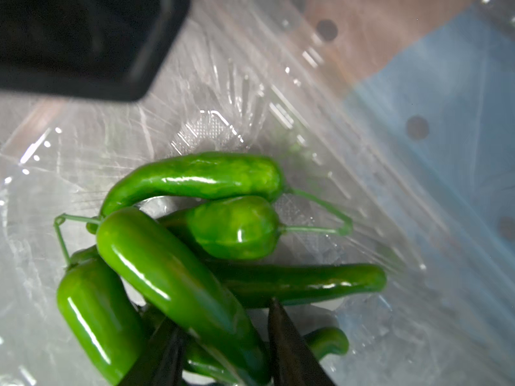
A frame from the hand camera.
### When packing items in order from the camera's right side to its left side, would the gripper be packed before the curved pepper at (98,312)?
yes

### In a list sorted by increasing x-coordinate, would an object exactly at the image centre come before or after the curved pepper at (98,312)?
after

